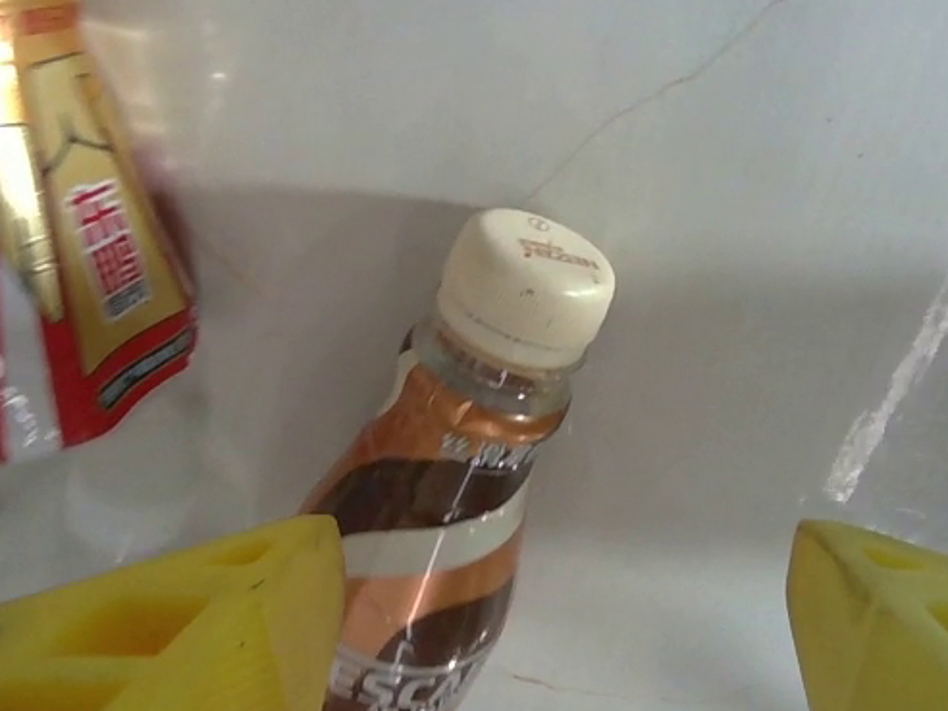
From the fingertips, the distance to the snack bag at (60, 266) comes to 12 cm.
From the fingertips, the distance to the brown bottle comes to 6 cm.
